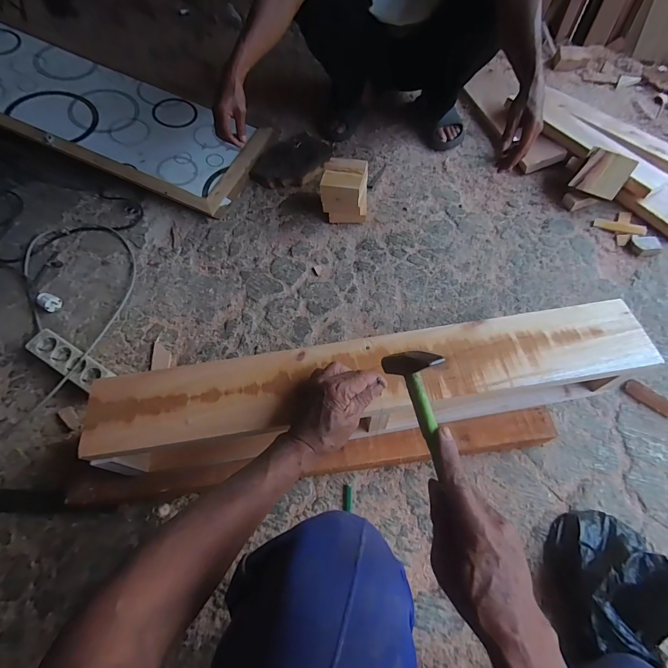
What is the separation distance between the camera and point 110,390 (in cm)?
49.9

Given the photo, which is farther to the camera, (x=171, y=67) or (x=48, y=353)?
(x=171, y=67)

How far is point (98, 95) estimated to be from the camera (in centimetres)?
108.0

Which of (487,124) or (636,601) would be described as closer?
(636,601)

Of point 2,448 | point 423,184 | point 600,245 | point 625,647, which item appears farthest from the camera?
point 423,184

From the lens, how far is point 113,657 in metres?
0.24

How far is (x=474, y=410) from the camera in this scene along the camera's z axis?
0.61 meters

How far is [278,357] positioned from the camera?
0.52m

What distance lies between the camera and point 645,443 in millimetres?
636

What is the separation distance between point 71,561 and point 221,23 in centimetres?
183.6

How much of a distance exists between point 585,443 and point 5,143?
5.814 feet

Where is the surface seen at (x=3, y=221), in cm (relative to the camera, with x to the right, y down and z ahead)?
(-90.1, -30.5, 96.1)

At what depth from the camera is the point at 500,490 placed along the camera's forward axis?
2.004 feet

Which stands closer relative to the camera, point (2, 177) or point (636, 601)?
point (636, 601)

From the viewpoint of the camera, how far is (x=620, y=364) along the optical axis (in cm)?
49.4

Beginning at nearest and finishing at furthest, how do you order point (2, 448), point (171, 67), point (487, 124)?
point (2, 448) → point (487, 124) → point (171, 67)

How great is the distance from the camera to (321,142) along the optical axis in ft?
3.56

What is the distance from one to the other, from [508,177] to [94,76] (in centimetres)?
129.8

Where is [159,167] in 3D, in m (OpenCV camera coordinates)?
(-0.495, -0.472, 0.999)

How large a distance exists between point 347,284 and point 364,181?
0.29 metres

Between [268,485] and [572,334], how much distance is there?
471 mm

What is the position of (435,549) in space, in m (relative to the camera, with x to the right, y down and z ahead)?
(0.091, 0.193, 0.317)

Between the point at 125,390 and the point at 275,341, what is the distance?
32.7 centimetres
